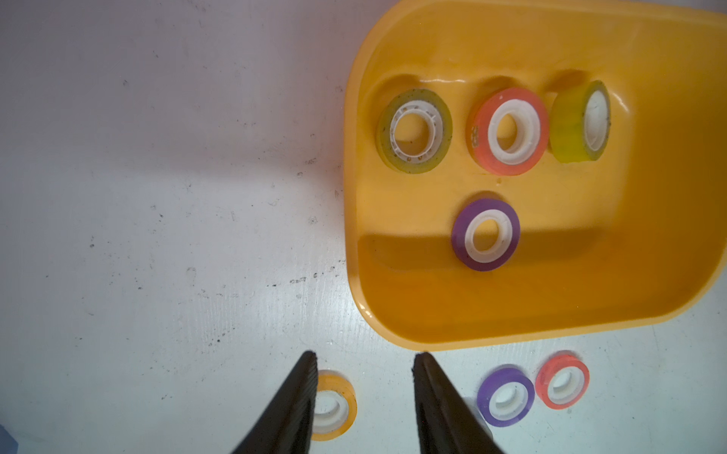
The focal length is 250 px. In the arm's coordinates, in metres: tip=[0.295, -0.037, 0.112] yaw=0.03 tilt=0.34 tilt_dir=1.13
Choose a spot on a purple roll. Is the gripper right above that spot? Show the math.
Purple roll: at (485, 235)
Going straight down, the gripper lands at: (342, 271)
Gap right in the image ≈ 0.114 m
Gap up in the image ≈ 0.024 m
Image right, in the arm's axes = (cos(yaw), sin(yaw)) = (cos(0.03), sin(0.03)) = (1.000, 0.030)
Image up, in the arm's axes = (-sin(yaw), cos(yaw)) = (-0.030, 1.000)
Move = gap right × image right + gap up × image up = 0.114 × (1.000, 0.030) + 0.024 × (-0.030, 1.000) = (0.113, 0.027) m
Target = tip + move = (0.295, -0.037) + (0.113, 0.027) = (0.408, -0.010) m
Distance to move = √(0.113² + 0.027²) = 0.116 m
Lined up (within 0.02 m)? 0.116 ≥ 0.02, so no
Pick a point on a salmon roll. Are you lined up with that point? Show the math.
Salmon roll: at (509, 132)
Going straight down, the gripper lands at: (342, 271)
Gap right in the image ≈ 0.122 m
Gap up in the image ≈ 0.096 m
Image right, in the arm's axes = (cos(yaw), sin(yaw)) = (cos(0.03), sin(0.03)) = (1.000, 0.030)
Image up, in the arm's axes = (-sin(yaw), cos(yaw)) = (-0.030, 1.000)
Move = gap right × image right + gap up × image up = 0.122 × (1.000, 0.030) + 0.096 × (-0.030, 1.000) = (0.119, 0.100) m
Target = tip + move = (0.295, -0.037) + (0.119, 0.100) = (0.414, 0.063) m
Distance to move = √(0.119² + 0.100²) = 0.155 m
Lined up (within 0.02 m)? 0.155 ≥ 0.02, so no
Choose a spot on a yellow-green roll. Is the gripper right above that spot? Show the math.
Yellow-green roll: at (578, 122)
Going straight down, the gripper lands at: (342, 271)
Gap right in the image ≈ 0.159 m
Gap up in the image ≈ 0.100 m
Image right, in the arm's axes = (cos(yaw), sin(yaw)) = (cos(0.03), sin(0.03)) = (1.000, 0.030)
Image up, in the arm's axes = (-sin(yaw), cos(yaw)) = (-0.030, 1.000)
Move = gap right × image right + gap up × image up = 0.159 × (1.000, 0.030) + 0.100 × (-0.030, 1.000) = (0.156, 0.105) m
Target = tip + move = (0.295, -0.037) + (0.156, 0.105) = (0.451, 0.068) m
Distance to move = √(0.156² + 0.105²) = 0.188 m
Lined up (within 0.02 m)? 0.188 ≥ 0.02, so no
